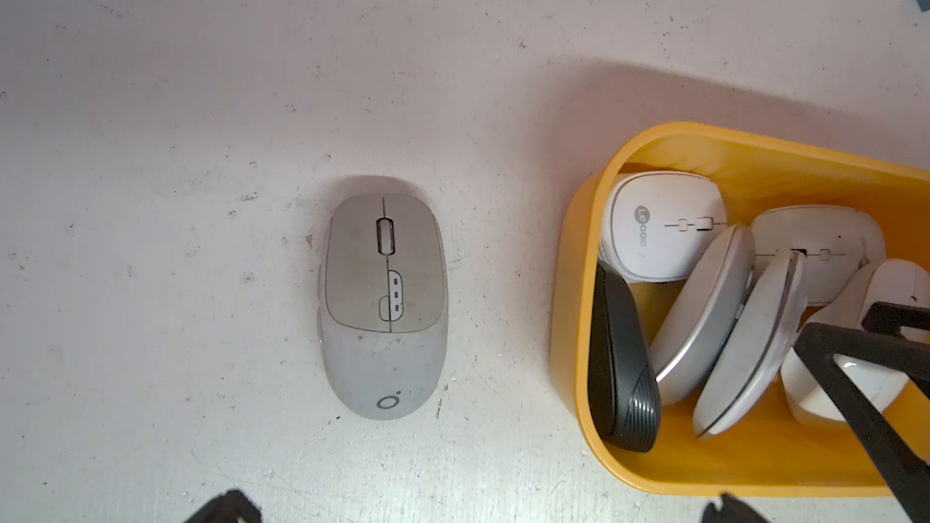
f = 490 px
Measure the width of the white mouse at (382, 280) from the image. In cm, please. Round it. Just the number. 6
